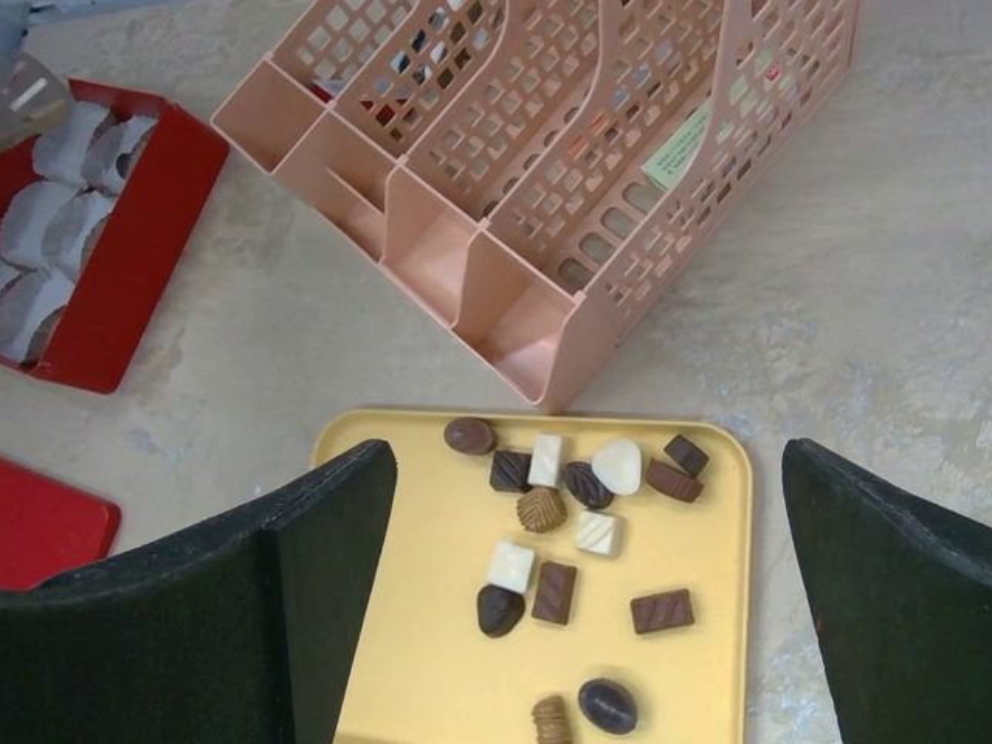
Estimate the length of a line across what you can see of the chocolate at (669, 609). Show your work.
Physical span ≈ 3.4 cm
Endpoints: (633, 617), (689, 606)
Span in the image = √((689 − 633)² + (617 − 606)²) = 57 px
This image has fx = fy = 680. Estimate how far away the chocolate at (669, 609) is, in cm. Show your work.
Depth = focal length × physical span ÷ span in the image = 680 × 3.4 ÷ 57 = 40.6 cm
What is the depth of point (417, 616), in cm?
44.4
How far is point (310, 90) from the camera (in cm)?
51.2
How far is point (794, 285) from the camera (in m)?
0.435
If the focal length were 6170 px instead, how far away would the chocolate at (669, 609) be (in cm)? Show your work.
Depth = focal length × physical span ÷ span in the image = 6170 × 3.4 ÷ 57 = 368.0 cm
